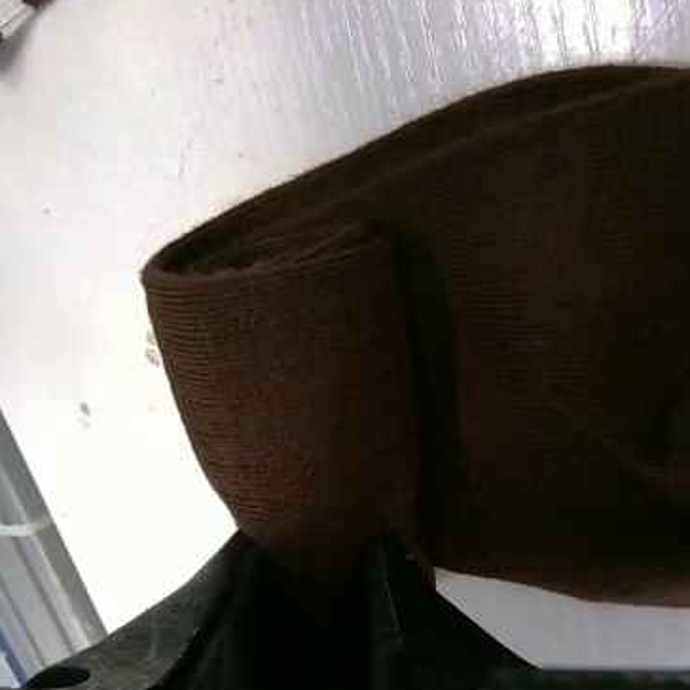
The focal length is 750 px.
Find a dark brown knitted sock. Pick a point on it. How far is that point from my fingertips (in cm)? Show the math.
Where the fingertips would meet: at (318, 534), depth: about 14.9 cm
Dark brown knitted sock: at (592, 330), depth: about 10.5 cm
Ahead = object depth - fingertip depth = 10.5 - 14.9 = -4.4 cm
Right of the fingertips: about 4.0 cm
Down from the fingertips: about -3.4 cm
Straight-line distance = sqrt(ahead^2 + right^2 + down^2) = sqrt((-4.4)^2 + 4.0^2 + (-3.4)^2) = 6.8 cm
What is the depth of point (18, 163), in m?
0.177
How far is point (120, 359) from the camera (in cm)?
19.0
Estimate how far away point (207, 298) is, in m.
0.111
